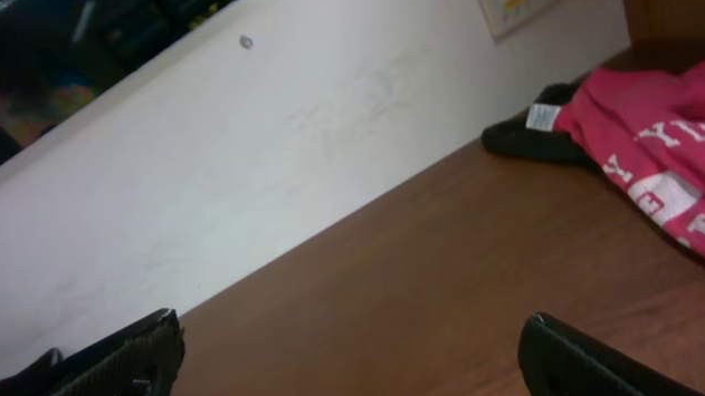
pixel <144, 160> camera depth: 23.2 inches
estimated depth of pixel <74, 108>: 22.4 inches
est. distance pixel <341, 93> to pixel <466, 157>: 9.3 inches
